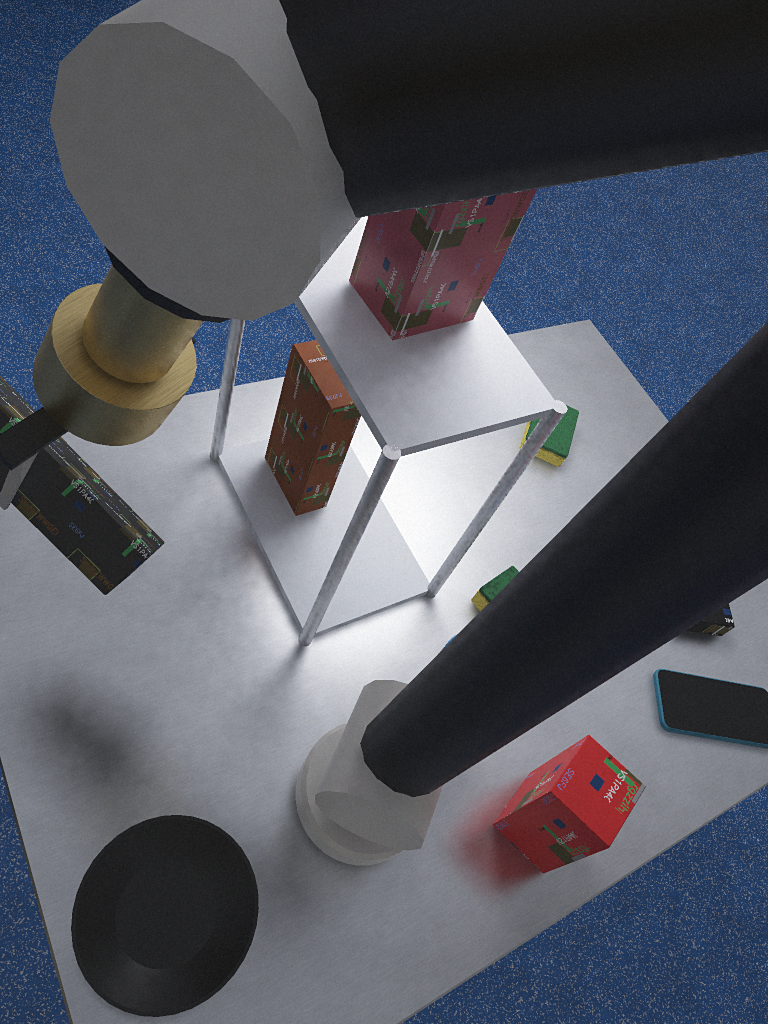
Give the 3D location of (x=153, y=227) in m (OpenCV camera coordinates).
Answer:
(-0.075, -0.093, 0.255)

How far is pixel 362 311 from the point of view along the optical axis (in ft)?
2.010

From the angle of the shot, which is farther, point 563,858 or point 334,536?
point 334,536

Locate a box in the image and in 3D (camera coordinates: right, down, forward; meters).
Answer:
[570, 806], at (0.154, 0.244, 0.645)

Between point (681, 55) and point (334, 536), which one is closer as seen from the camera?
point (681, 55)

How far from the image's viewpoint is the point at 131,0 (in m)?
2.683

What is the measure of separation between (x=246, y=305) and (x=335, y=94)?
2.92 inches

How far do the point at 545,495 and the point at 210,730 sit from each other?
512 millimetres

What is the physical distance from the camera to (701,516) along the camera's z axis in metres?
0.281

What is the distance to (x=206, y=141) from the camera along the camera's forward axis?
0.224m

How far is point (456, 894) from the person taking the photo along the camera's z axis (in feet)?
2.310

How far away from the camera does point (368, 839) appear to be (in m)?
0.646

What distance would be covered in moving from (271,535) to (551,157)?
2.188 ft

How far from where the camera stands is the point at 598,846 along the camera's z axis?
0.645m

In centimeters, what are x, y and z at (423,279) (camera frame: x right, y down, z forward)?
(2.8, -16.7, 55.9)

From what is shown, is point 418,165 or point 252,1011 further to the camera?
point 252,1011

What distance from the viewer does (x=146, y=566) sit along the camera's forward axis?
796 mm

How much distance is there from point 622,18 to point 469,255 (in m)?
0.392
